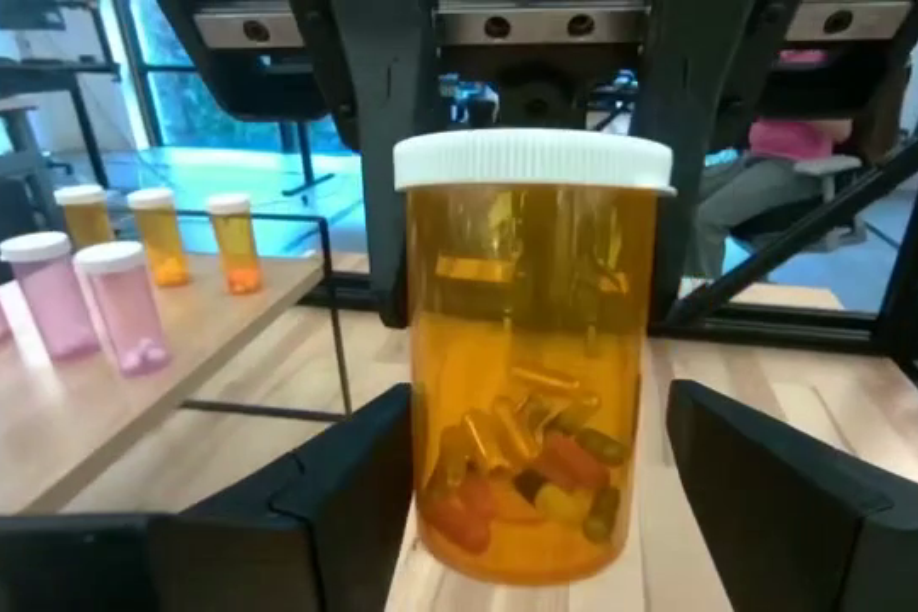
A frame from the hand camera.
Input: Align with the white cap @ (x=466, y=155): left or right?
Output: Left
